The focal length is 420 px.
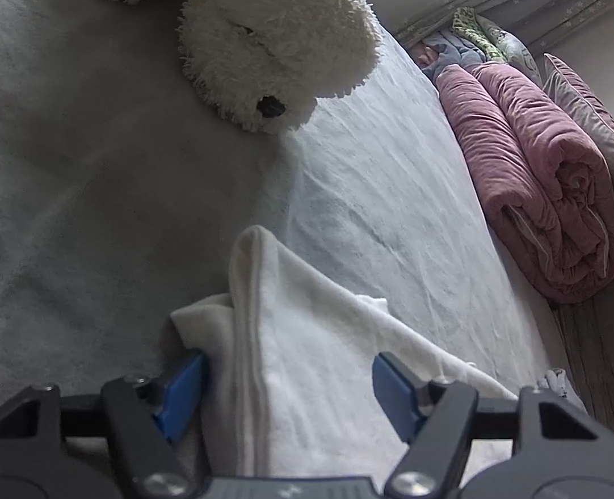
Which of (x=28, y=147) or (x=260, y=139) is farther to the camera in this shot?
(x=260, y=139)

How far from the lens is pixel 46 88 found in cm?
14.7

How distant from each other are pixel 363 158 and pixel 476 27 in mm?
1840

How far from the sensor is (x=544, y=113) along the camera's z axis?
844 mm

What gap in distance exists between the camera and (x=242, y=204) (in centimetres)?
21.8

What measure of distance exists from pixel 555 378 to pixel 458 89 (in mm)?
835

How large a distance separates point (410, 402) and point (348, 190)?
0.243m

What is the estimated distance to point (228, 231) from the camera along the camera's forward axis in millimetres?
199

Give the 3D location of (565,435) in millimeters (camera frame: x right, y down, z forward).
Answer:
(57, 40, 73)

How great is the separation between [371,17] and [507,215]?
0.700 m

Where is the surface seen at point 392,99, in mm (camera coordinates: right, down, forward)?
(144, -250, 669)

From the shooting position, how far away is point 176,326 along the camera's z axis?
0.486ft

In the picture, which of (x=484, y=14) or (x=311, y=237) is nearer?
(x=311, y=237)

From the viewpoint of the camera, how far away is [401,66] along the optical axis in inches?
37.49

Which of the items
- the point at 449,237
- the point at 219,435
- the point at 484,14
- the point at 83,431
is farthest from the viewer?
the point at 484,14

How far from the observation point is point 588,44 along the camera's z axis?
178.6 cm

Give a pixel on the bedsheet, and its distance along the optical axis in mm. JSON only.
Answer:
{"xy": [12, 145], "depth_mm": 125}

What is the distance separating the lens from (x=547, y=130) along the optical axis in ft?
2.612
